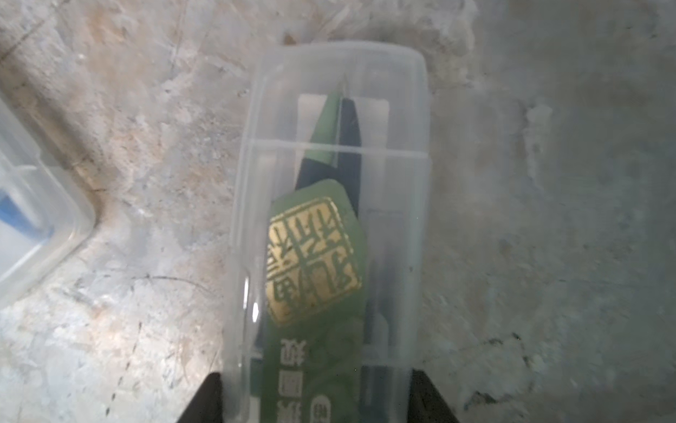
Operator: Estimate how far from the lens the spot at pixel (321, 11) is. No need to be exact.
Robot: 10 cm
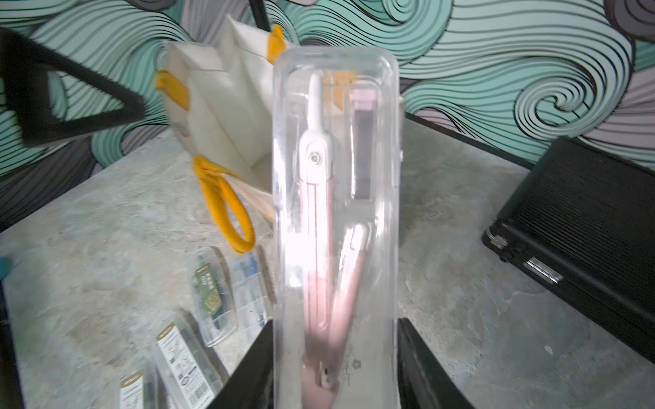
Operator: Estimate how far from the lens the spot at pixel (395, 373) is. No need to be exact.
Robot: 10 cm
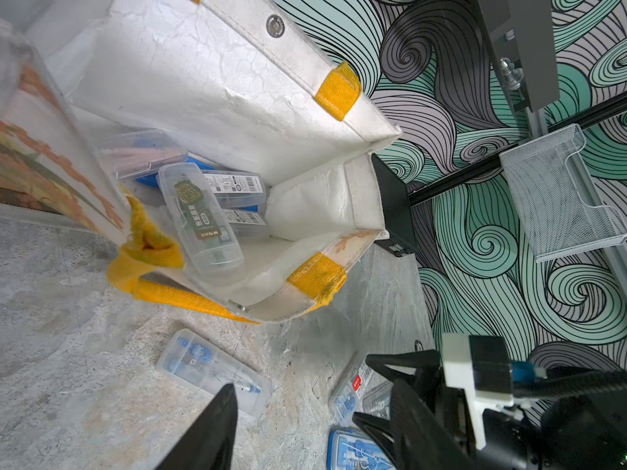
Operator: Estimate how far from the lens the spot at pixel (116, 63) is. No need to be exact.
Robot: 20 cm
